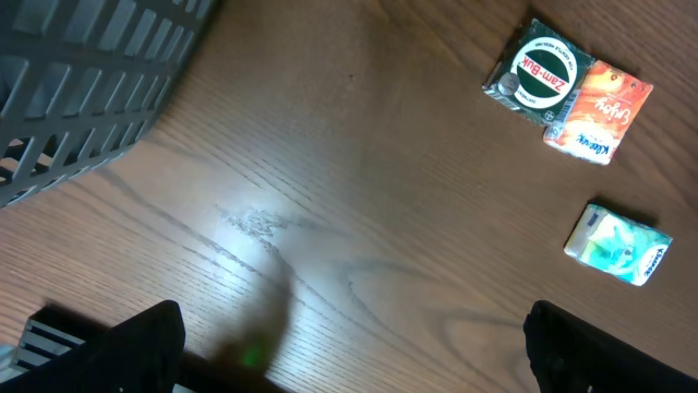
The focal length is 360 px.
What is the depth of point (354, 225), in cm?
33.7
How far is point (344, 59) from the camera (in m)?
0.303
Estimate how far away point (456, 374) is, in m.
0.379
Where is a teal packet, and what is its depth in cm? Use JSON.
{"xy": [614, 245], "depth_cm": 31.8}
